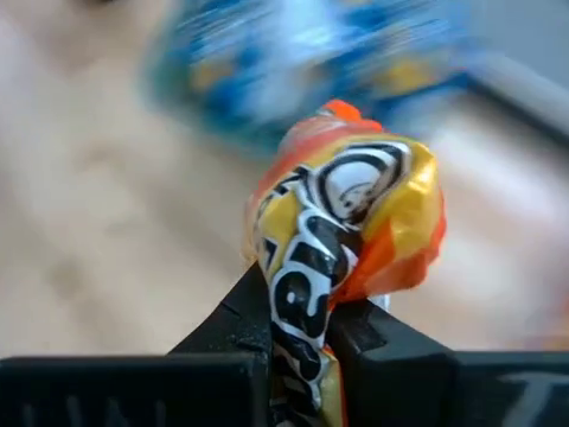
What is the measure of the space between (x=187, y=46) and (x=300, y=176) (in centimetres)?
22.7

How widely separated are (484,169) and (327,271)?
0.855ft

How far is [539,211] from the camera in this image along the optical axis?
280mm

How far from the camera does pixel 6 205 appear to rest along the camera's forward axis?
34.4 centimetres

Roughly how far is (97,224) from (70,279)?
0.050m

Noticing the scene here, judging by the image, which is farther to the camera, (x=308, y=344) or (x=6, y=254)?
(x=6, y=254)

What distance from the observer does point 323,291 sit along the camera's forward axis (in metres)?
0.073

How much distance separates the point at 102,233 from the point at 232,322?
0.292 metres

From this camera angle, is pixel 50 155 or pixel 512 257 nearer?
pixel 512 257

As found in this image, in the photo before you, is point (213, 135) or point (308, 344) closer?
point (308, 344)

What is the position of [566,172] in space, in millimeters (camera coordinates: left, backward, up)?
(-196, -284, 29)

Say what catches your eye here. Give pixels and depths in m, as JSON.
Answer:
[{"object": "orange-yellow packet", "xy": [302, 311], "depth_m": 0.073}]

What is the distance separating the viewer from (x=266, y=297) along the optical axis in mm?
79

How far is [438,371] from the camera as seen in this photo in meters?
0.040

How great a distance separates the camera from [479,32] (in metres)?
0.319

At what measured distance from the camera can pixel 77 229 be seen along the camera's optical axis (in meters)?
0.326

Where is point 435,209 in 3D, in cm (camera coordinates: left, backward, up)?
(-3.2, -8.5, 0.1)

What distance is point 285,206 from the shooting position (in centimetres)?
8.3
